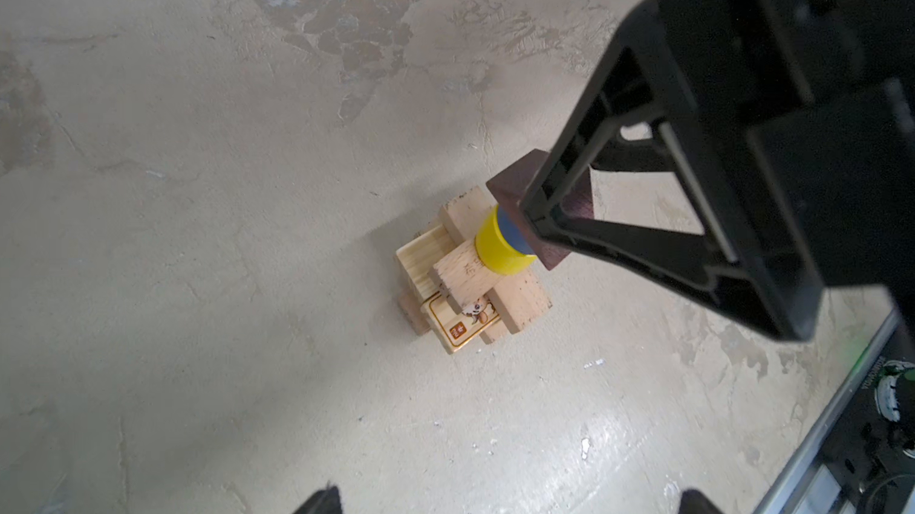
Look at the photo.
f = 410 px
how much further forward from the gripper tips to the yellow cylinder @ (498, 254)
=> 9.7 cm
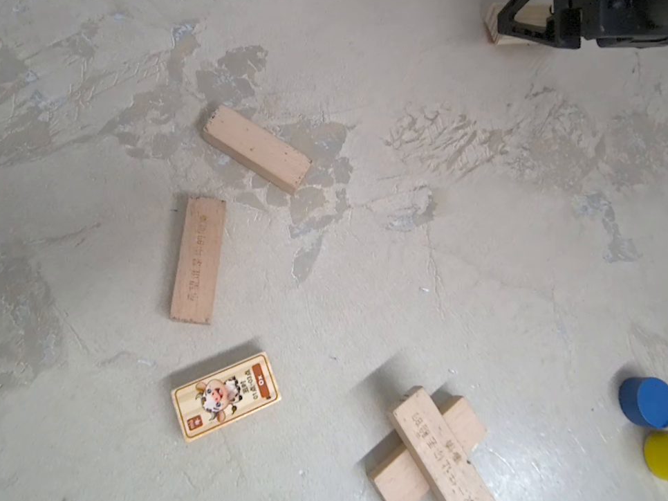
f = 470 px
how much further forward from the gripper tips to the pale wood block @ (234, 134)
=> 25.2 cm
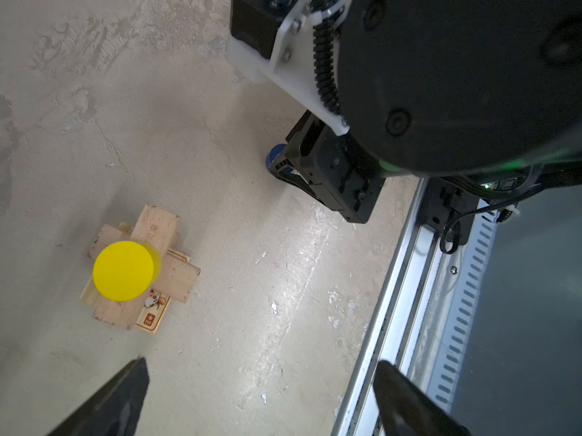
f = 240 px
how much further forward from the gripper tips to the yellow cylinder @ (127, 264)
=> 4.4 cm
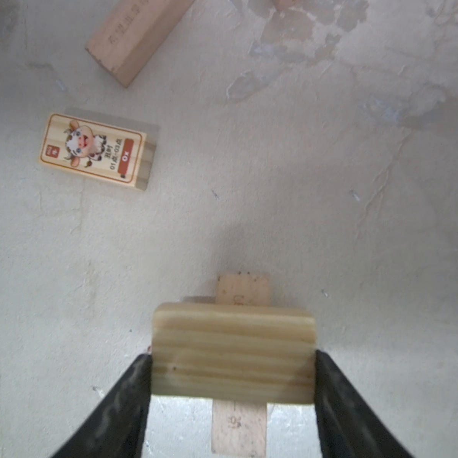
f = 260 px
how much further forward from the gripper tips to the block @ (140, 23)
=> 11.5 cm
